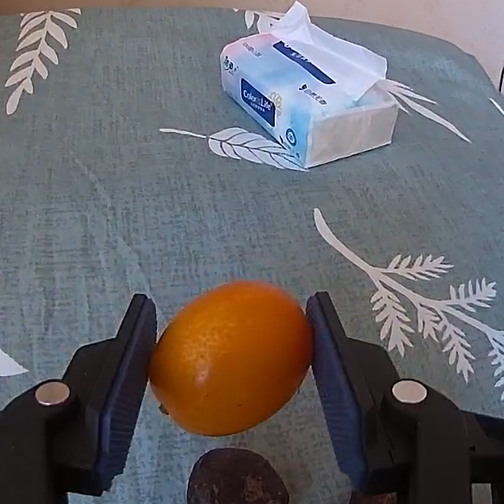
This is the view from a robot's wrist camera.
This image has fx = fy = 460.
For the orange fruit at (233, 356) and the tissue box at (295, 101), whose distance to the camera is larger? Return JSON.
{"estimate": "tissue box"}
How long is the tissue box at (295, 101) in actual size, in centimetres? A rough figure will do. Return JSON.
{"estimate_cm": 15}
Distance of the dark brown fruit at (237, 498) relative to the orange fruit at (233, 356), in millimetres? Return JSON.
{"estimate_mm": 79}
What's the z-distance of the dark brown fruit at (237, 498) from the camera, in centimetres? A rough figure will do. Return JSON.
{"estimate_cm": 14}
